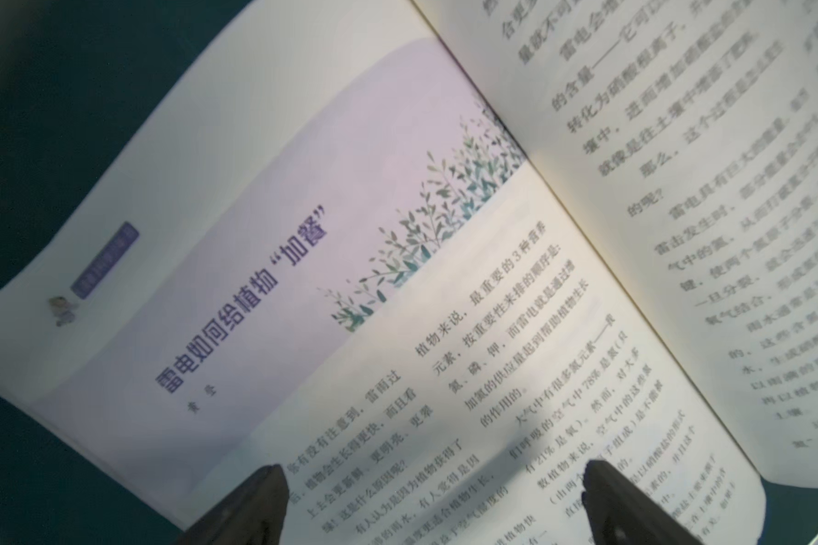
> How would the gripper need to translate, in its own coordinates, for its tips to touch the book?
Relative to the gripper's fingertips, the book is positioned 0.2 in to the left, 1.8 in up and 1.2 in forward.
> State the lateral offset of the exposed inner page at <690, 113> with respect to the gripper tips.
Centering the tool tip on the exposed inner page at <690, 113> calls for a sideways translation of 2.8 in to the right.
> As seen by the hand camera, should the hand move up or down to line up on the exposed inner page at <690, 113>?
To point right at the exposed inner page at <690, 113>, the image-frame shift for the gripper is up.
